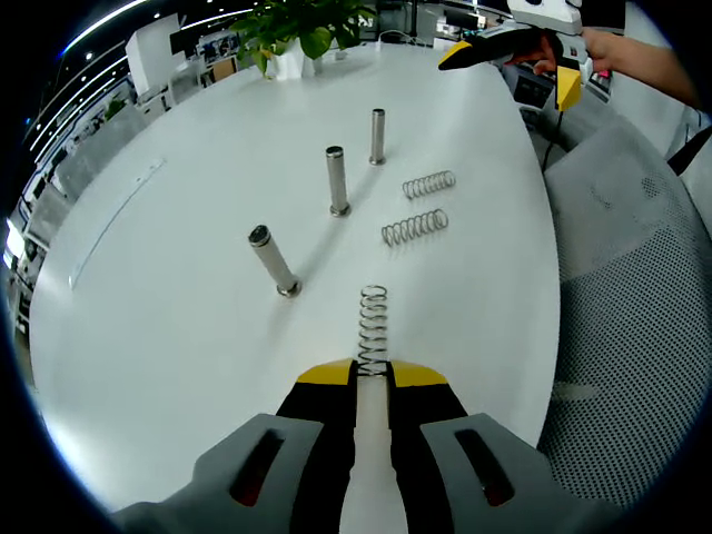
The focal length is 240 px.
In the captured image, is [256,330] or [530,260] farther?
[530,260]

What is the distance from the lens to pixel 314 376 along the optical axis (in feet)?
0.291

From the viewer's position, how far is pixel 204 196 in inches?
8.25

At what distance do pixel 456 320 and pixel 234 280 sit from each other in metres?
0.159

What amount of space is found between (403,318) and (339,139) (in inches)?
8.81

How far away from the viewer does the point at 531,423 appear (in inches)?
3.91

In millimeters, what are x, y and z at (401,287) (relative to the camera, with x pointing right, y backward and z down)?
(23, -155, 17)

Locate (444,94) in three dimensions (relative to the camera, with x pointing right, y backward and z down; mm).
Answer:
(169, -398, -364)

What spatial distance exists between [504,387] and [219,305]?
202mm

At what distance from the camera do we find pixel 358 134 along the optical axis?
0.267 metres

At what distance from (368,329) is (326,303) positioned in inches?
1.27

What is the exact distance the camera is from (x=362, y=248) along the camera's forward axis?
0.172 meters

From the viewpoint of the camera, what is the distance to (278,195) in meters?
0.204

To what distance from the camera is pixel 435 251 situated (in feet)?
0.561

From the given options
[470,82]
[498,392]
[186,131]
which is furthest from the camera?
[470,82]

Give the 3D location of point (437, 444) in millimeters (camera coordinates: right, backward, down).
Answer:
(20, -49, 51)

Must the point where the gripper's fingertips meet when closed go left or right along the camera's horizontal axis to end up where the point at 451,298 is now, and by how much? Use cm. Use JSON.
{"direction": "right", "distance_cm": 5.3}

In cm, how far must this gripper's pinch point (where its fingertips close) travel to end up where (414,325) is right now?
4.1

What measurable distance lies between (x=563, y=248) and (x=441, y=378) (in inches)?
8.69

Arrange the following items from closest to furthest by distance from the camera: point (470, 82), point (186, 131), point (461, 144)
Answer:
point (461, 144), point (186, 131), point (470, 82)

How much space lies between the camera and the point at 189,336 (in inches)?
5.11

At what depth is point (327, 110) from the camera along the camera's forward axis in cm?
31.5

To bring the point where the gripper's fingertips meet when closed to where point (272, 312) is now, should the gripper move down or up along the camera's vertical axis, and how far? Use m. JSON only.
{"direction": "up", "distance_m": 0.026}

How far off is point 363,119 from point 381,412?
0.339 meters

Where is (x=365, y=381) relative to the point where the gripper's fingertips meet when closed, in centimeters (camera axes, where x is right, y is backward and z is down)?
(-0.4, -0.7, 0.9)

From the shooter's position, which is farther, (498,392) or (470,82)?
(470,82)
